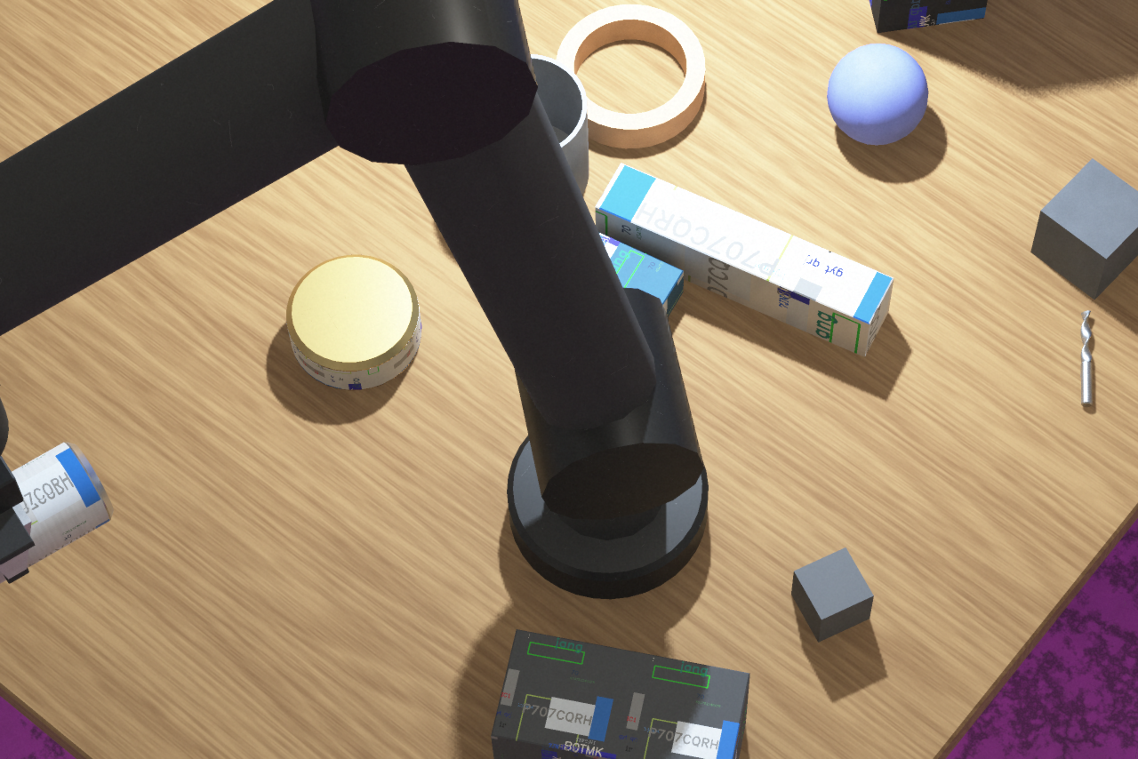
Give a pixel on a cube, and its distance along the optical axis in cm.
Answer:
[832,595], 172.5 cm

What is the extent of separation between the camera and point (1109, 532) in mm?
1779

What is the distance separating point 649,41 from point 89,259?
27.41 inches

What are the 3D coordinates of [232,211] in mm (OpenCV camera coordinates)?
(-224, -111, 1901)

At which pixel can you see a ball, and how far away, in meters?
(877, 94), 1.860 meters

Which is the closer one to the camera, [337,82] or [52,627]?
[337,82]

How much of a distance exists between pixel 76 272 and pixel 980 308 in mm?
710

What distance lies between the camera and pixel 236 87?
1284 millimetres

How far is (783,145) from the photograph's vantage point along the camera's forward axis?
75.41 inches

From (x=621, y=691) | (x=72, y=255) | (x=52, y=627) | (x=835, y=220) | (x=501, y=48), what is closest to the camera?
(x=501, y=48)

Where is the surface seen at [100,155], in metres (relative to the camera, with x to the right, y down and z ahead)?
(-0.216, -0.103, 1.316)

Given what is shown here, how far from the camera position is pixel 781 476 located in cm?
180.2

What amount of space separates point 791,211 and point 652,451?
0.33 m

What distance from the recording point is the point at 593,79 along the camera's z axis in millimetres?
1943

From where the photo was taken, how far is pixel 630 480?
5.383ft

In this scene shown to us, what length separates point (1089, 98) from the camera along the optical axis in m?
1.93

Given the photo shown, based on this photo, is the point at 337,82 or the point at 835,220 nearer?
the point at 337,82

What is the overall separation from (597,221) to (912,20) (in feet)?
0.89

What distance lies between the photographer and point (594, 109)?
190.4 cm
